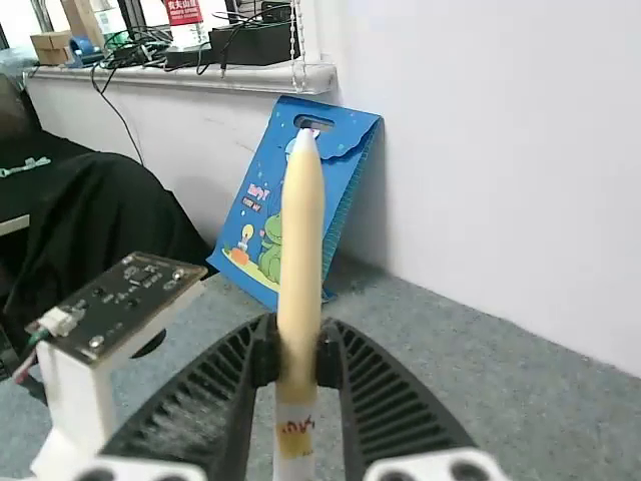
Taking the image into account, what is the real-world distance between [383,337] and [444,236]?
13.8 cm

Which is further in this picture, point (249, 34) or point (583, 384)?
point (249, 34)

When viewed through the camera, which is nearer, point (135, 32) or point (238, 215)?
point (238, 215)

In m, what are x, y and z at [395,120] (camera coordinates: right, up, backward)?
(0.075, 0.138, -0.518)

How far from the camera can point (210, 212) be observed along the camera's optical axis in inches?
37.15

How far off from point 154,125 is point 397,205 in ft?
2.16

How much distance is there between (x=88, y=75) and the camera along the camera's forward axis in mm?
1124

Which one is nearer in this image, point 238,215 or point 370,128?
point 370,128

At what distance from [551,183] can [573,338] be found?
0.541ft

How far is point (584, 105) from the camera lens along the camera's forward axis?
373 millimetres

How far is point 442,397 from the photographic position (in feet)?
1.41

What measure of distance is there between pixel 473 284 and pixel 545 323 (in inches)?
3.40

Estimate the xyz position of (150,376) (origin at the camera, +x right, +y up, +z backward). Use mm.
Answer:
(-195, -147, -494)

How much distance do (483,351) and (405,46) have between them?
1.081ft

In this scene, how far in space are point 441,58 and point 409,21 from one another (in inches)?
2.08

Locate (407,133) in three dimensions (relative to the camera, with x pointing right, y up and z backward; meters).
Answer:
(0.088, 0.122, -0.513)

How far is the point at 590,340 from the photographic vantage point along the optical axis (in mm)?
451

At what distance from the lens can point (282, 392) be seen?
4.76 inches

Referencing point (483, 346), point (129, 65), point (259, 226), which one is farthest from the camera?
point (129, 65)

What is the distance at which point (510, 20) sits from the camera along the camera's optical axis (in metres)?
0.39

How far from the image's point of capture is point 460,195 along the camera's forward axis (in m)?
0.49

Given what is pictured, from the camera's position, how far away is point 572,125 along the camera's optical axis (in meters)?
0.39

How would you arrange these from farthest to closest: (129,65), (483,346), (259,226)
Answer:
(129,65) → (259,226) → (483,346)
